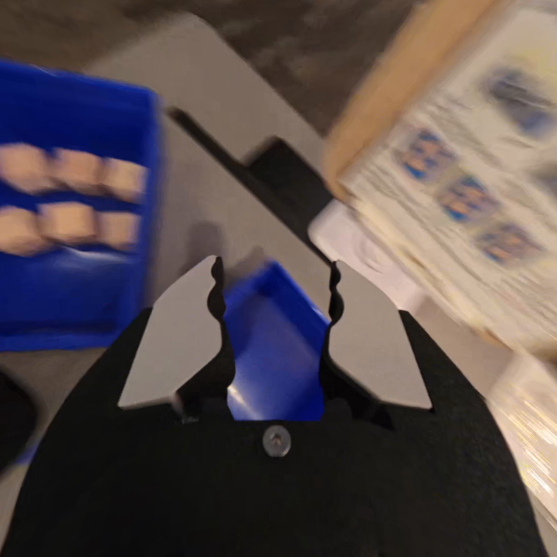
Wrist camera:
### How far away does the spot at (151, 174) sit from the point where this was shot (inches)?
roughly 10.5 in

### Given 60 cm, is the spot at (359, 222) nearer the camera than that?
yes

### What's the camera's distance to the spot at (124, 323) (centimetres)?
roughly 24.1 cm

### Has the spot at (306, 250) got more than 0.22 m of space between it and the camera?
yes

